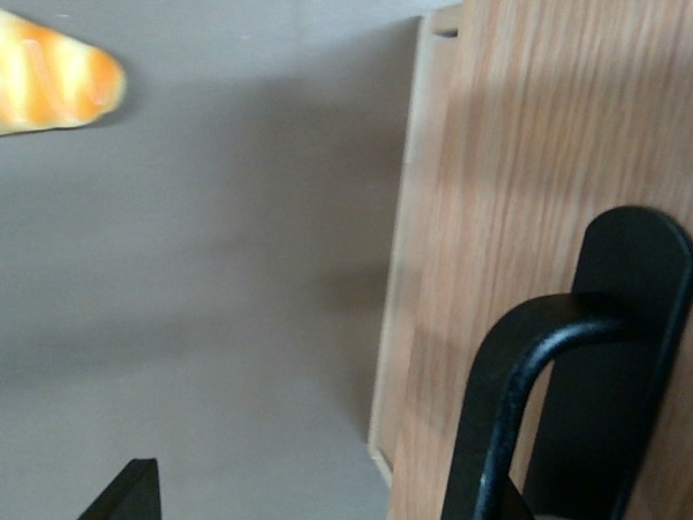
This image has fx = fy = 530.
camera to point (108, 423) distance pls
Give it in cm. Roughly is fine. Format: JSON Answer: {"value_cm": 36}
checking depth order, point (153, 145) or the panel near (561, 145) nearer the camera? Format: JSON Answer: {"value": "panel near (561, 145)"}
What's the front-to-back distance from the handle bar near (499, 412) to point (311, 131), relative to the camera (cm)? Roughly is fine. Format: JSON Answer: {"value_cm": 22}
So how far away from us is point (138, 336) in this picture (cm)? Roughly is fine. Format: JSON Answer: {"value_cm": 35}
